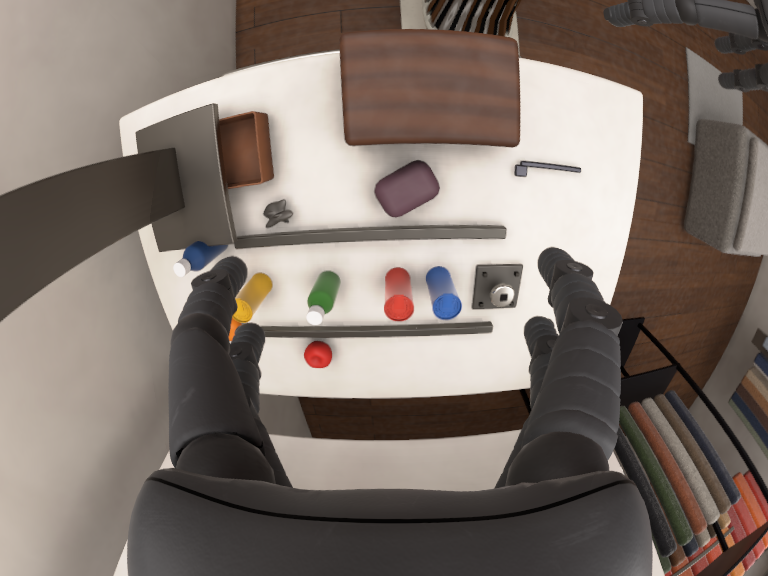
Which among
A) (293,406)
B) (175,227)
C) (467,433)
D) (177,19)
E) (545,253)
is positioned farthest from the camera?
(467,433)

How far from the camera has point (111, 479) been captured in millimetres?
415

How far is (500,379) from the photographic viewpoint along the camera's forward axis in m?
0.633

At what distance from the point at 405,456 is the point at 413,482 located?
7.1 cm

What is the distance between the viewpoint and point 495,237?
0.462 m

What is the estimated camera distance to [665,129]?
1028mm

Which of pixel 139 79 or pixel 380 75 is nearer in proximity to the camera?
pixel 380 75

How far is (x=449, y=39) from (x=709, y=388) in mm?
4575

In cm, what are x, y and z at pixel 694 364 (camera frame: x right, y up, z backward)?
(325.4, -80.2, -189.4)

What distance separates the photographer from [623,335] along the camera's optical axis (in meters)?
1.657

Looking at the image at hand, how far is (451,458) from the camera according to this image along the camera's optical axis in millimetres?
602

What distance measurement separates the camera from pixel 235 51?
98.3 centimetres

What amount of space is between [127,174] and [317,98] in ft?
0.946

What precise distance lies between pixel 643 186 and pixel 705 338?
2.074 meters

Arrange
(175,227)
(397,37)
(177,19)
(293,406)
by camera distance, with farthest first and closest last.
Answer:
(293,406), (177,19), (175,227), (397,37)

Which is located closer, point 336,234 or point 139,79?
point 336,234

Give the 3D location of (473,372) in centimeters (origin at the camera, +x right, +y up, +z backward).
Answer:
(19.5, -18.4, -62.2)

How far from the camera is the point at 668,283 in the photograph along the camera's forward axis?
1.483 metres

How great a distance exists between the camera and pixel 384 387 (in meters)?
0.646

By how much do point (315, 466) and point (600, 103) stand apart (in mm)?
924

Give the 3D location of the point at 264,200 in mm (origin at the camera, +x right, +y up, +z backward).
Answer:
(-197, 144, -458)

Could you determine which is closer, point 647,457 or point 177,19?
point 177,19

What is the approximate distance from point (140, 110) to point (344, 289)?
0.538 metres
